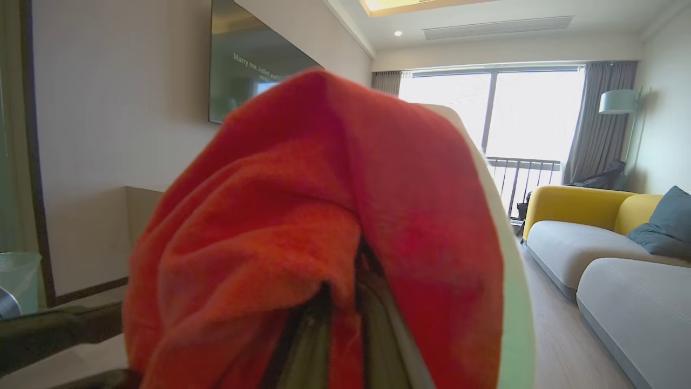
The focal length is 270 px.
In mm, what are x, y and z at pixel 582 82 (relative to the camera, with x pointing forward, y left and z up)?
(2665, -2444, 1142)

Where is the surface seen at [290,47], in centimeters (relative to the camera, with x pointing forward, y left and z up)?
(205.9, 42.0, 113.2)

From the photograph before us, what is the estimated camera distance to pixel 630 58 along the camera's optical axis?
2.452 metres

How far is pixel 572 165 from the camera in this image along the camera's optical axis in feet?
8.922

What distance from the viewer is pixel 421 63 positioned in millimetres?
3351

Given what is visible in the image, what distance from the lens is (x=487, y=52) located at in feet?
9.930

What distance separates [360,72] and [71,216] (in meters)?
3.086

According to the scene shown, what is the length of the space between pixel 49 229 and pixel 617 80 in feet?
14.339

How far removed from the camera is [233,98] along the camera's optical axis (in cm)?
164.2

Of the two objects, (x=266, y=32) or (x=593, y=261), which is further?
(x=266, y=32)

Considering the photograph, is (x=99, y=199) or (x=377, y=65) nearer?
(x=99, y=199)

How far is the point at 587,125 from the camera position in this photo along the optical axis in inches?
104.41

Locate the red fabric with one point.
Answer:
(302, 216)

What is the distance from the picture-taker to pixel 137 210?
123.4 cm

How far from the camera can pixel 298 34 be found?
2254 millimetres

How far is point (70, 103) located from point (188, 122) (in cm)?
50.4

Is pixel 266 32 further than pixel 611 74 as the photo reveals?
No

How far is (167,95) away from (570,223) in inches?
113.32

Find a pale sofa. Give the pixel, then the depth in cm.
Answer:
(588,254), 129.9 cm
